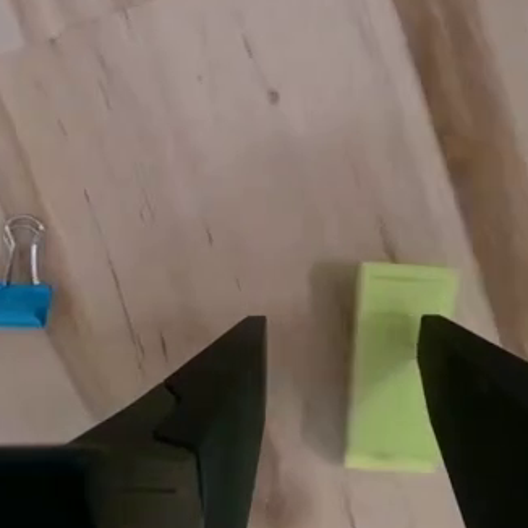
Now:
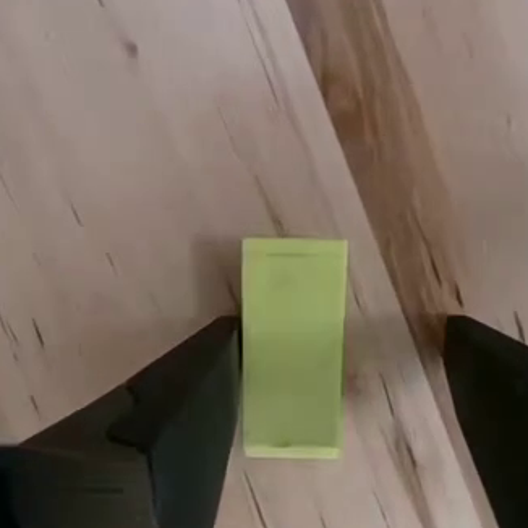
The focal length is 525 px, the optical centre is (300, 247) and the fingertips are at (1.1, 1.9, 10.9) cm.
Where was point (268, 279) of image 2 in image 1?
[385, 299]
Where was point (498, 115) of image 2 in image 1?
out of view
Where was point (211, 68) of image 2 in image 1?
[342, 116]
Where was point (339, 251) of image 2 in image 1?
[447, 278]
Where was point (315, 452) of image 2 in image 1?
[412, 465]
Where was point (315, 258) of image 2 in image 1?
[425, 283]
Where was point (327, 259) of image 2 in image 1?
[436, 285]
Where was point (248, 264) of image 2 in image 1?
[364, 287]
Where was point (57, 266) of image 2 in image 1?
[187, 281]
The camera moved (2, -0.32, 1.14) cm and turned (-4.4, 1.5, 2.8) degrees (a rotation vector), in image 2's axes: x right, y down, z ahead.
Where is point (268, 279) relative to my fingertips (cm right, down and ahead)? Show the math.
Same point in image 1: (385, 299)
Lens distortion: small
Without the rotation = (385, 299) rotated by (4.4, -1.5, -2.8) degrees = (372, 255)
Parallax in x = 372 - 268 = 104 px
Pixels from centre = 372 - 300 = 72 px
Depth = (focal length * move right - pixels from centre * move ahead) / parallax = (525 * 2 - 72 * 1.14) / 104 = (1050 - 82.08) / 104 = 967.92 / 104 = 9.3 cm
Right of the camera = (x - centre x) * depth / focal length = (268 - 300) * 9.3 / 525 = -0.6 cm
Down from the camera = (y - centre y) * depth / focal length = (279 - 247) * 9.3 / 525 = 0.6 cm
From the fingertips = (right, down, depth) - fingertips = (-0.6, 0.6, 9.3) - (1.1, 1.9, 10.9) = (-1.7, -1.3, -1.6) cm
Between the fingers? maybe
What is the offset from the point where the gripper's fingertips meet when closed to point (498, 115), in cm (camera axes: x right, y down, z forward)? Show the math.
Same point in image 1: out of view, so can't triangulate
Depth by eye ≈ 9.3 cm
Right of the camera = (x - centre x) * depth / focal length = (498 - 300) * 9.3 / 525 = 3.5 cm
Down from the camera = (y - centre y) * depth / focal length = (115 - 247) * 9.3 / 525 = -2.3 cm
From the fingertips = (right, down, depth) - fingertips = (3.5, -2.3, 9.3) - (1.1, 1.9, 10.9) = (2.4, -4.2, -1.6) cm
Between the fingers? no
